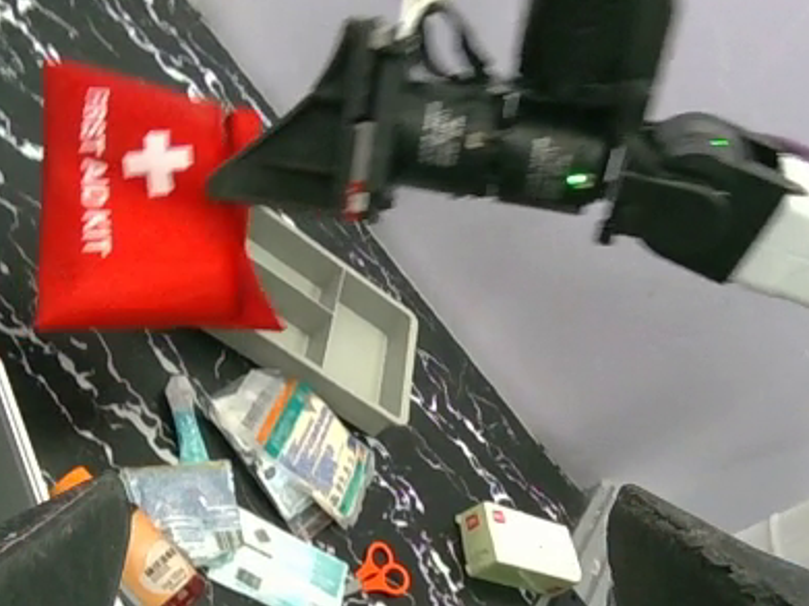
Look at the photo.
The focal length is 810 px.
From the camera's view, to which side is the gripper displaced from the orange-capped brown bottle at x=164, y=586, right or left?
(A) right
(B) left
A

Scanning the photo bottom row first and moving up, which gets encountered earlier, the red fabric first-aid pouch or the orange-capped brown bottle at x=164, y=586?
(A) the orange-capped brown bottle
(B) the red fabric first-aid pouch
A

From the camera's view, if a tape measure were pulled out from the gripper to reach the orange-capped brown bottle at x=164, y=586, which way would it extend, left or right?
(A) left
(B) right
A

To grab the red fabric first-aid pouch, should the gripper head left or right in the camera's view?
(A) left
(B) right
A

